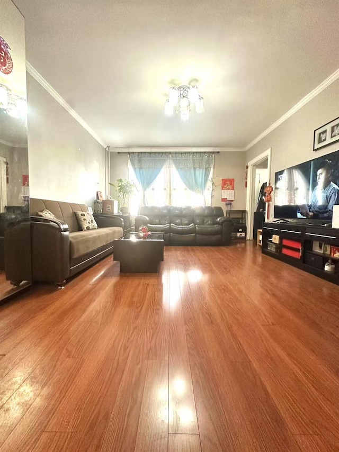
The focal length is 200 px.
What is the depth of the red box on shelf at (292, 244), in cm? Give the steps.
Endpoints: (282, 241), (301, 246)
True span ≈ 28.4 cm
Span in the image = √((301 − 282)² + (246 − 241)²) = 20 px
Distance from the camera = focal length × true span / span in the image = 200 × 28.4 / 20 = 284.0 cm
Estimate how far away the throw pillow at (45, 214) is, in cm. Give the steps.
Endpoints: (36, 213), (56, 218)
True span ≈ 25.6 cm
Span in the image = √((56 − 36)² + (218 − 213)²) = 21 px
Distance from the camera = focal length × true span / span in the image = 200 × 25.6 / 21 = 243.8 cm
